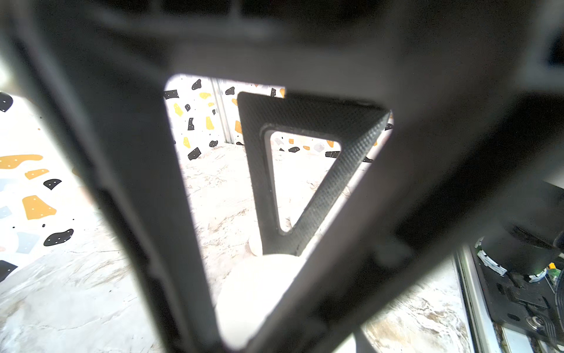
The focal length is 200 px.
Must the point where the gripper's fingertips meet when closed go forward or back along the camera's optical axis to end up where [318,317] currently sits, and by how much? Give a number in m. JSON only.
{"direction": "back", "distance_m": 0.060}

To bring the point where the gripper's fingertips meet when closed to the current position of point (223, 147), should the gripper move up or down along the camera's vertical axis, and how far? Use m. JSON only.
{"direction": "up", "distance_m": 0.190}

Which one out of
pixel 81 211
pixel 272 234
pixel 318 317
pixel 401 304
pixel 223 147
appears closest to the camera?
pixel 318 317

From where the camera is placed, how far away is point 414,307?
0.263 meters

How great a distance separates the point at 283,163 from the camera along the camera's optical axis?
2.005 feet

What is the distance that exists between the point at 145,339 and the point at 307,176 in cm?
43.7

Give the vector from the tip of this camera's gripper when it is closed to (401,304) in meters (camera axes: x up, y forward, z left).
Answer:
(-0.100, 0.175, -0.170)

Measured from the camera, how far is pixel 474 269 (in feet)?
0.956

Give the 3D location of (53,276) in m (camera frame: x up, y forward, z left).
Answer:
(-0.154, 0.358, 0.411)

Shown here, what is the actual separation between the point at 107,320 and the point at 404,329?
0.412m

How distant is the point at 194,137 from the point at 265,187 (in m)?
0.702

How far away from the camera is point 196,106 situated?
27.46 inches

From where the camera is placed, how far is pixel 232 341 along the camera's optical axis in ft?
0.200

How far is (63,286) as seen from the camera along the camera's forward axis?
33.9cm

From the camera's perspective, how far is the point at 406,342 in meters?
0.234

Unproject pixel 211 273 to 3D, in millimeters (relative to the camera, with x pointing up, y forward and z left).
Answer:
(-137, 333, 112)

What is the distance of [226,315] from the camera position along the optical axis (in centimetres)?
6.7

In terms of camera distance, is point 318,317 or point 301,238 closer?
point 318,317

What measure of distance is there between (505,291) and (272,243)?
36.1cm

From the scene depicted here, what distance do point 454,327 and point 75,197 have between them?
73.3cm

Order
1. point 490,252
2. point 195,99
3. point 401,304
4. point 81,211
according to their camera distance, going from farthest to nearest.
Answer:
point 195,99 > point 81,211 > point 490,252 > point 401,304

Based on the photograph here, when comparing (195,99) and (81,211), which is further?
(195,99)

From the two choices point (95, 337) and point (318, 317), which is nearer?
point (318, 317)

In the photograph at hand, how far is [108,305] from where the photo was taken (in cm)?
30.4

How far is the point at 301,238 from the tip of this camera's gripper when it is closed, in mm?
30

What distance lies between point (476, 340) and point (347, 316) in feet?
1.098

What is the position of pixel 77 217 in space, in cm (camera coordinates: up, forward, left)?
(-6.8, 46.4, 47.4)
